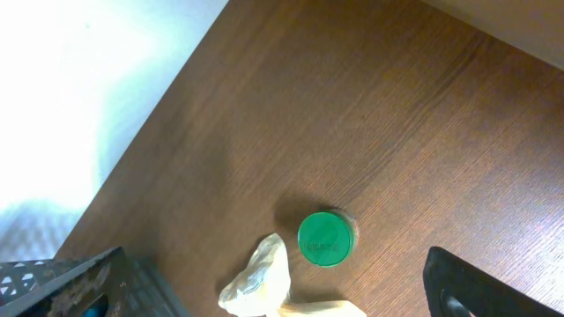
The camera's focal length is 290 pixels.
<question>Quick sanity check: the spot at pixel (433,233) more than 0.24m out from the camera?</question>
<answer>Yes</answer>
<question>Depth estimate for the spot at pixel (13,167), please. [metres]</question>
<answer>0.466</answer>
<question>I need the actual distance from the spot at pixel (433,233) to the spot at pixel (13,167), not the on-screen one. [metres]</question>
<answer>0.651</answer>
<question>Which lies at the greater depth: the spot at pixel (82,291) or the spot at pixel (421,67)?</question>
<answer>spot at pixel (421,67)</answer>
<question>Would you say the spot at pixel (322,140) sits under 1m away from the camera?</question>
<answer>Yes</answer>
<question>So how far away from us is the spot at pixel (127,139) in this picture (metres)?</question>
<answer>0.595</answer>
<question>Can you measure the spot at pixel (82,291) to the spot at pixel (322,140) (metres)?</question>
<answer>0.398</answer>
<question>In this photo, does the spot at pixel (68,211) lie less than 0.4m from the point the shot was taken from?</question>
<answer>No</answer>
